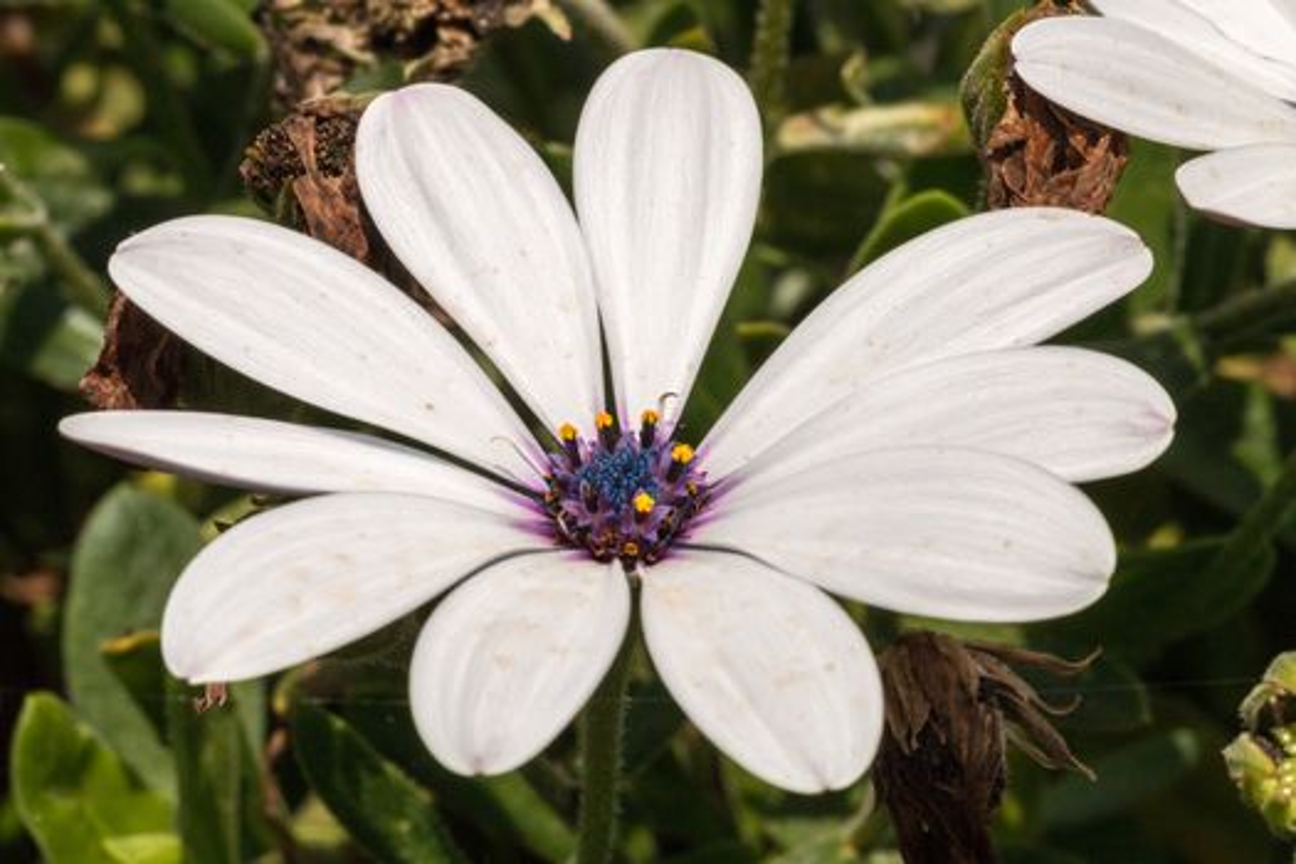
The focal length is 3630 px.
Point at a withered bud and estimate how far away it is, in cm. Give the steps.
Pixel: (322, 183)
Edges: (280, 122), (433, 312)
Span in pixels = √((433 - 280)² + (312 - 122)²) = 244 px
True span ≈ 1.4 cm
Distance = focal length × true span / span in pixels = 3630 × 1.4 / 244 = 20.8 cm
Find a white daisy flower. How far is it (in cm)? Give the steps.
Pixel: (615, 485)
Edges: (62, 425), (1158, 445)
Span in pixels = √((1158 - 62)² + (445 - 425)²) = 1096 px
True span ≈ 5.9 cm
Distance = focal length × true span / span in pixels = 3630 × 5.9 / 1096 = 19.5 cm
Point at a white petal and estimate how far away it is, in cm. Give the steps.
Pixel: (277, 455)
Edges: (60, 425), (514, 494)
Span in pixels = √((514 - 60)² + (494 - 425)²) = 459 px
True span ≈ 2.4 cm
Distance = focal length × true span / span in pixels = 3630 × 2.4 / 459 = 19.0 cm
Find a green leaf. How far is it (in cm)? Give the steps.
Pixel: (119, 608)
Edges: (114, 749), (129, 487)
Span in pixels = √((129 - 114)² + (749 - 487)²) = 262 px
True span ≈ 1.8 cm
Distance = focal length × true span / span in pixels = 3630 × 1.8 / 262 = 24.9 cm
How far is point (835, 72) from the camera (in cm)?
27.6
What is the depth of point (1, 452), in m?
0.28
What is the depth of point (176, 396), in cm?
20.5
